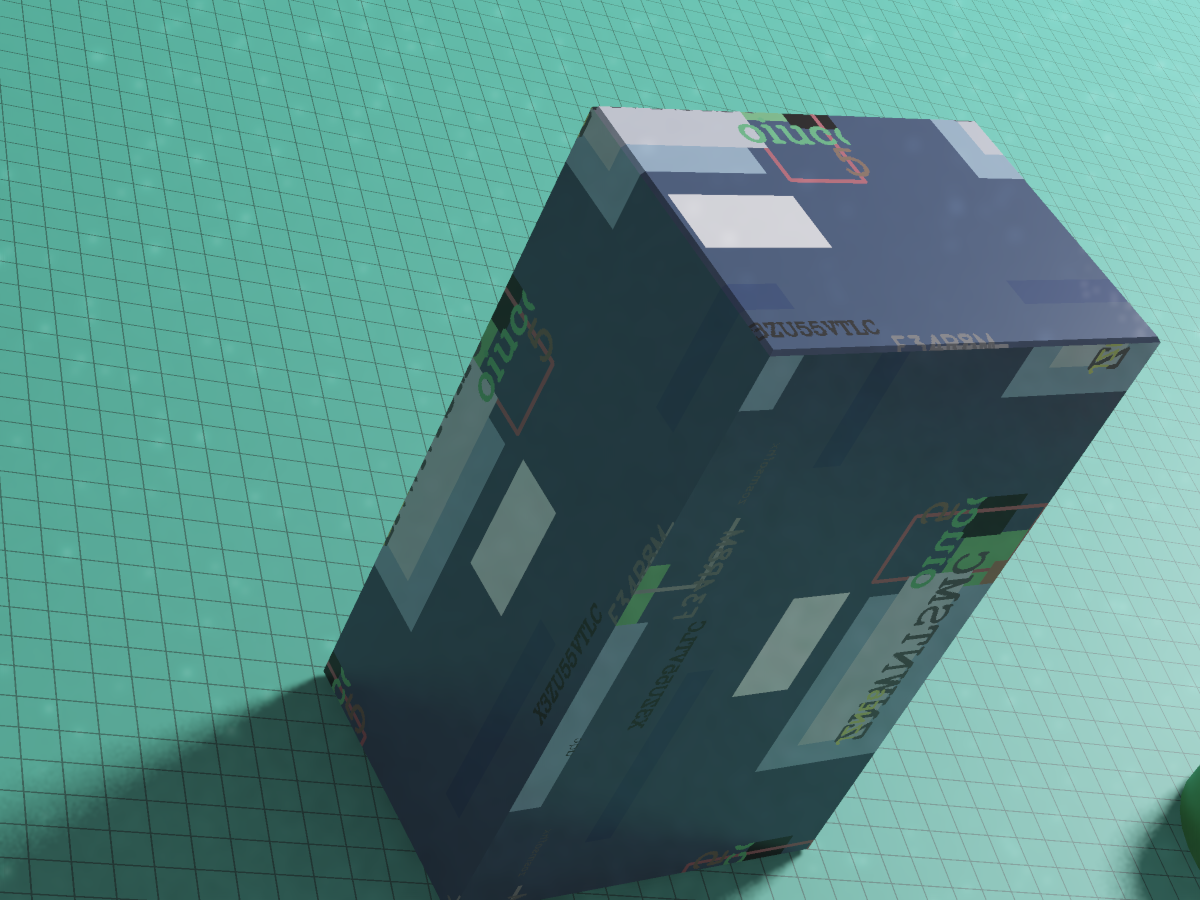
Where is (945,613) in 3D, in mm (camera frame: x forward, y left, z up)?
(501, -70, -33)

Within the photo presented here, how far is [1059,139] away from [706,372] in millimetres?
483

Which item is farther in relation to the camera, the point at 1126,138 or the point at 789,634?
the point at 1126,138

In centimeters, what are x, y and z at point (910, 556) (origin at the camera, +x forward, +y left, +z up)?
(47.7, -6.0, -2.1)

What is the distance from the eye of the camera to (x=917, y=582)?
0.486 m

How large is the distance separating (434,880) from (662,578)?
0.324 ft

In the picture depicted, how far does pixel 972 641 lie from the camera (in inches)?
24.97

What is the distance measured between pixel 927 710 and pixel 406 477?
0.140 metres

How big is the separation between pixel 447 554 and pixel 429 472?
0.68 inches

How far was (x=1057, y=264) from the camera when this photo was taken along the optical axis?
1.530 feet

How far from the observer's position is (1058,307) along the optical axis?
17.89 inches

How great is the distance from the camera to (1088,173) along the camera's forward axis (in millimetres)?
859

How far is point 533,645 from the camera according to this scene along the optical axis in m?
0.467

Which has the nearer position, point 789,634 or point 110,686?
point 789,634

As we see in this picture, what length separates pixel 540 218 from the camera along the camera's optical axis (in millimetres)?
458

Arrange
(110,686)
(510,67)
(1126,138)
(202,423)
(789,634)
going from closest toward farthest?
(789,634)
(110,686)
(202,423)
(510,67)
(1126,138)

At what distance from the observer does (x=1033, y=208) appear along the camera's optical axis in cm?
47.9

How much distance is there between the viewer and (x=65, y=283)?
23.50 inches

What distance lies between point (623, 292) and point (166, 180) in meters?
0.241

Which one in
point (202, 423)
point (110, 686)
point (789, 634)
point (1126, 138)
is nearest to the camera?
point (789, 634)

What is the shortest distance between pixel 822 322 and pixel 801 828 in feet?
0.535

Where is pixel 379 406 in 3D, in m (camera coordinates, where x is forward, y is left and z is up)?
(0.610, 0.055, 0.011)

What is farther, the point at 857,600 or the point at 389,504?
the point at 389,504
